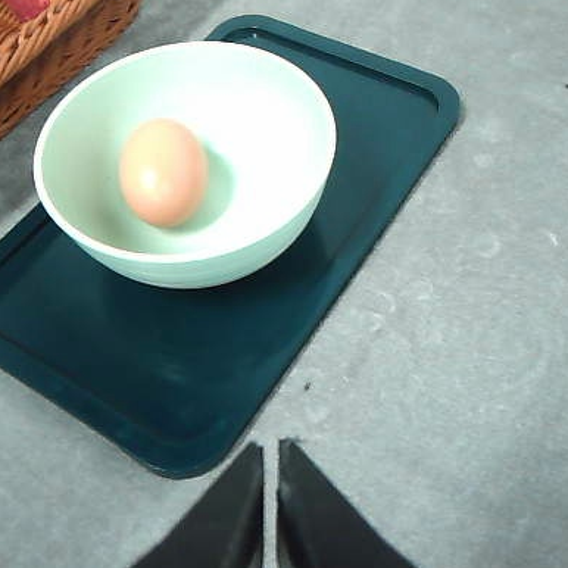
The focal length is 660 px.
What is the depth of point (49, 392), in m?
0.297
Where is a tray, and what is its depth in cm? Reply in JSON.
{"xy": [169, 371], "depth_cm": 30.3}
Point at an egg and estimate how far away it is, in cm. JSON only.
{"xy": [162, 159], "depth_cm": 31.8}
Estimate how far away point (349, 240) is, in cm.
33.2
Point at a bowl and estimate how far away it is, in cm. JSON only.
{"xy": [261, 118], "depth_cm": 34.0}
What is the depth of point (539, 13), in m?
0.420
